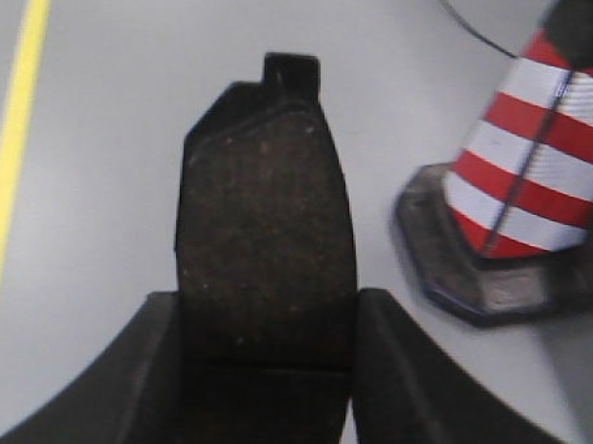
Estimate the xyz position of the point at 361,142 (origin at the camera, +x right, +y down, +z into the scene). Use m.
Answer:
(0.152, -0.187, 1.511)

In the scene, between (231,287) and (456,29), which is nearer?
(231,287)

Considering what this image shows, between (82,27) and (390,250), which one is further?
(82,27)

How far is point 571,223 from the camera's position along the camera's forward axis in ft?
3.843

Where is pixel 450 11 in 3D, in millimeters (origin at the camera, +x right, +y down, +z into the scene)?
(440, -606, 1841)

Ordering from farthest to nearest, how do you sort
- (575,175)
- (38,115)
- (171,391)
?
(38,115) > (575,175) > (171,391)

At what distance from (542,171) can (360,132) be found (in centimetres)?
54.5

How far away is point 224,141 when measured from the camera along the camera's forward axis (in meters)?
0.124

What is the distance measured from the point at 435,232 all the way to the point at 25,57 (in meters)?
1.137

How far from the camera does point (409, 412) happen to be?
0.311 feet

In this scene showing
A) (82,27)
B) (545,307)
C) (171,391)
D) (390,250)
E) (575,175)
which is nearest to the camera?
(171,391)

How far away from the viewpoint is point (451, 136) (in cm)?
153.5

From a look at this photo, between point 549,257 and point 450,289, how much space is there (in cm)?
20.7

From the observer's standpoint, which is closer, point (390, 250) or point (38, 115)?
point (390, 250)

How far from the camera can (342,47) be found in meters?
1.727

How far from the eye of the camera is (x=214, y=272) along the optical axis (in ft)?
0.401

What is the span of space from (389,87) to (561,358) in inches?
29.98

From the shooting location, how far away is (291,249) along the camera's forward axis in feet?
0.403

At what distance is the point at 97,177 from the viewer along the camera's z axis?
1.406 meters

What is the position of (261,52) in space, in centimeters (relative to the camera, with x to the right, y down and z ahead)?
(-9.4, -45.1, 168.7)

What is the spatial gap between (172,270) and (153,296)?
3.824 feet

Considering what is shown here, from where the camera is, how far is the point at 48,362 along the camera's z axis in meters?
1.146

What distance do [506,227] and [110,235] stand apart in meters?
0.765
